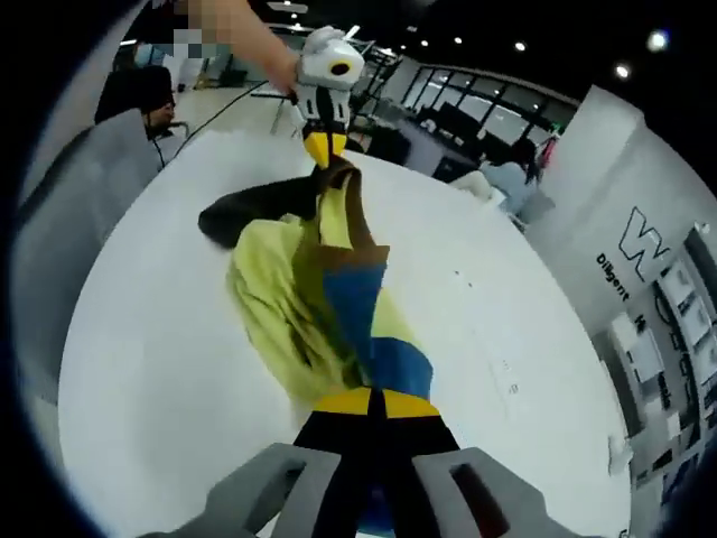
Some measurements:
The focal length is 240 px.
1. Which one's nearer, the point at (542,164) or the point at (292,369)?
The nearer to the camera, of the point at (542,164) and the point at (292,369), is the point at (292,369).
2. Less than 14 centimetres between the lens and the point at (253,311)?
No.
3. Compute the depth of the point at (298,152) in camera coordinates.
From the viewpoint of this photo, the point at (298,152) is 51.7 centimetres away.
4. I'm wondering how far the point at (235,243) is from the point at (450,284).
The estimated distance from the point at (235,243) to the point at (450,284) is 33.3 centimetres.
